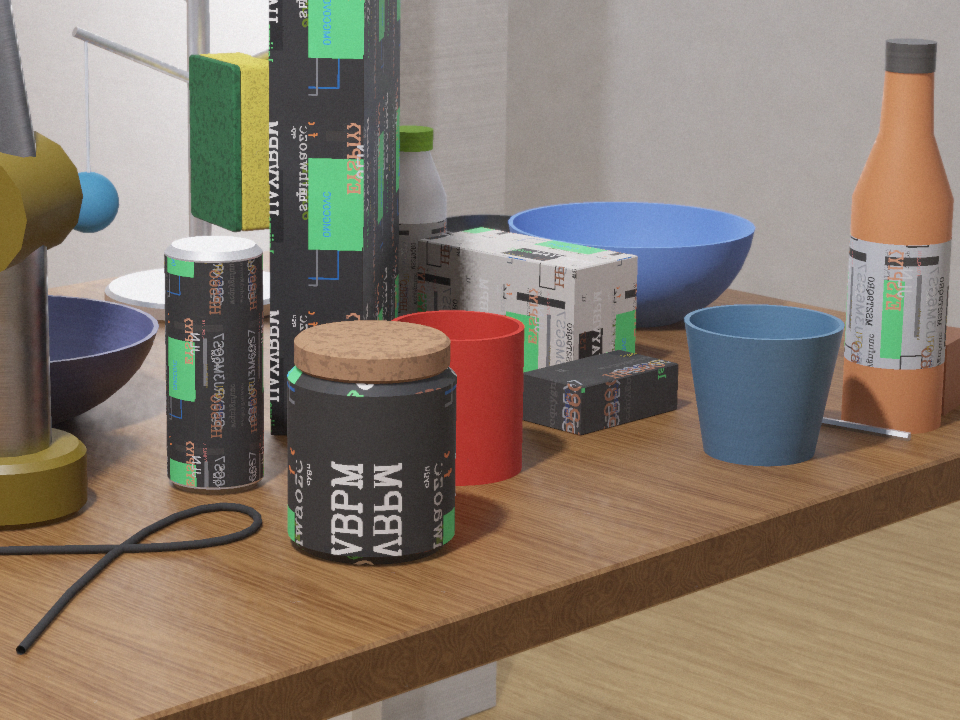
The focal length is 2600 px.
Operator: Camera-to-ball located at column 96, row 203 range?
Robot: 1.79 meters
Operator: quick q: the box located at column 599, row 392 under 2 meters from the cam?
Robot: yes
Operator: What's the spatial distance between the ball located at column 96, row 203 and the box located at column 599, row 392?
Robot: 0.44 meters
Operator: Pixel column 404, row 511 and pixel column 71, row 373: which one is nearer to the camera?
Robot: pixel column 404, row 511
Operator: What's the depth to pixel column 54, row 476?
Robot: 1.35 meters
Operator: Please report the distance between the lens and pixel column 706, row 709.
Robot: 3.28 meters
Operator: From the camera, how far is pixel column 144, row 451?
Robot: 1.49 meters
